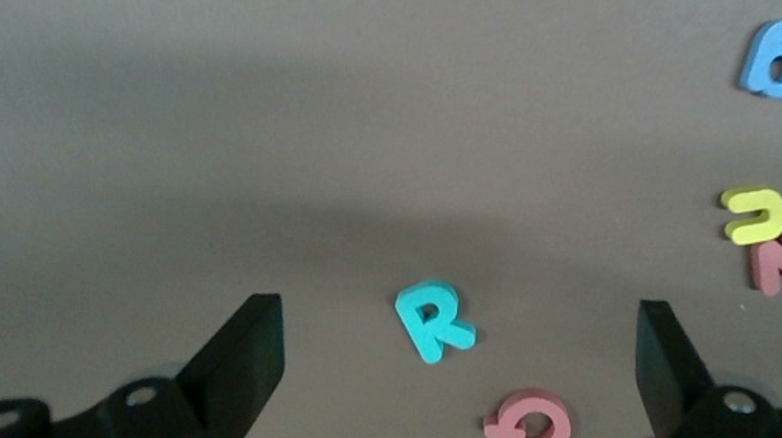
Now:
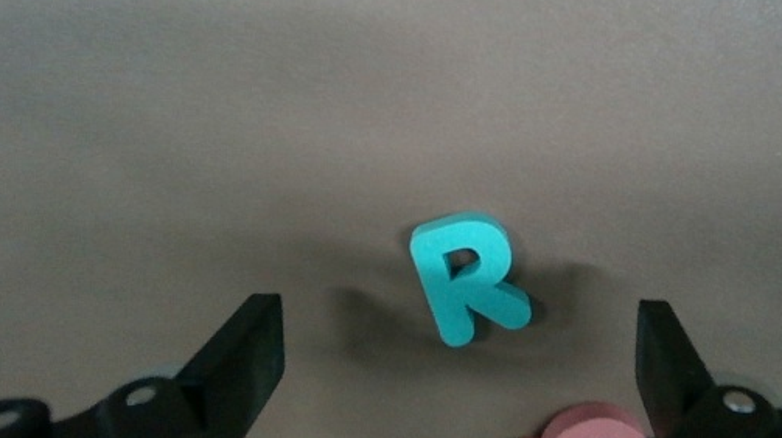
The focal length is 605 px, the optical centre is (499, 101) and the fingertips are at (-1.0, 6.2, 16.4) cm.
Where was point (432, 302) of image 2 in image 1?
[414, 337]
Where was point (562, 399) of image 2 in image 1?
[505, 389]
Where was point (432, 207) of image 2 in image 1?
[406, 276]
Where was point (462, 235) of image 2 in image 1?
[426, 295]
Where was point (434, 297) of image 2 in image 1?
[414, 334]
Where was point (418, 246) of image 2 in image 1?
[400, 304]
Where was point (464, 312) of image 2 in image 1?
[434, 342]
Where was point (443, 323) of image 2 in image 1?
[422, 350]
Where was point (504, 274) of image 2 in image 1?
[454, 316]
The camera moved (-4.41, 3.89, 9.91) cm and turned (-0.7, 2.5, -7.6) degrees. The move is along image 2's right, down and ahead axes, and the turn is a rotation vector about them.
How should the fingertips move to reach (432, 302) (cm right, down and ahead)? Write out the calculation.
Match in image 1: (414, 337)
Lens distortion: small
Without the rotation = (414, 337) rotated by (0.7, -2.5, 7.6) degrees = (357, 315)
Shift in x = 357 - 432 = -75 px
Pixels from centre = 357 - 499 = -142 px
Depth = (focal length * move right - pixels from centre * move ahead) / shift = (605 * (-4.41) - (-142) * 9.91) / (-75) = (-2668.05 - (-1407.22)) / (-75) = -1260.83 / (-75) = 16.8 cm
Right of the camera = (x - centre x) * depth / focal length = (432 - 499) * 16.8 / 605 = -1.9 cm
Down from the camera = (y - centre y) * depth / focal length = (302 - 101) * 16.8 / 605 = 5.6 cm
From the fingertips = (right, down, depth) - fingertips = (-1.9, 5.6, 16.8) - (-1.0, 6.2, 16.4) = (-0.9, -0.6, 0.4) cm
Between the fingers? yes
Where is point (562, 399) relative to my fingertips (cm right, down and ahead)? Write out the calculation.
Match in image 1: (505, 389)
Lens distortion: small
Without the rotation = (505, 389) rotated by (0.7, -2.5, 7.6) degrees = (441, 377)
Shift in x = 441 - 562 = -121 px
Pixels from centre = 441 - 499 = -58 px
Depth = (focal length * move right - pixels from centre * move ahead) / shift = (605 * (-4.41) - (-58) * 9.91) / (-121) = (-2668.05 - (-574.78)) / (-121) = -2093.27 / (-121) = 17.3 cm
Right of the camera = (x - centre x) * depth / focal length = (562 - 499) * 17.3 / 605 = 1.8 cm
Down from the camera = (y - centre y) * depth / focal length = (399 - 101) * 17.3 / 605 = 8.5 cm
From the fingertips = (right, down, depth) - fingertips = (1.8, 8.5, 17.3) - (-1.0, 6.2, 16.4) = (2.8, 2.3, 0.9) cm
Between the fingers? no
